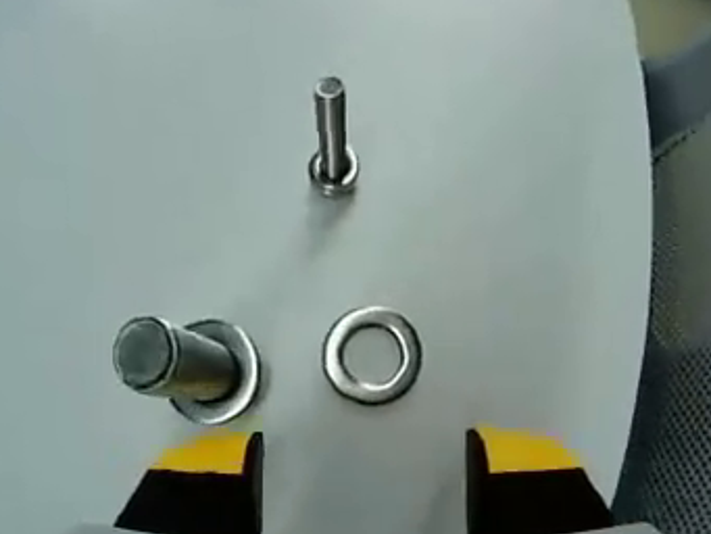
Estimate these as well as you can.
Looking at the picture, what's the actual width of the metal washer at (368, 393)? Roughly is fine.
4cm
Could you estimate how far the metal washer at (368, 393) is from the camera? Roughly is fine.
15cm
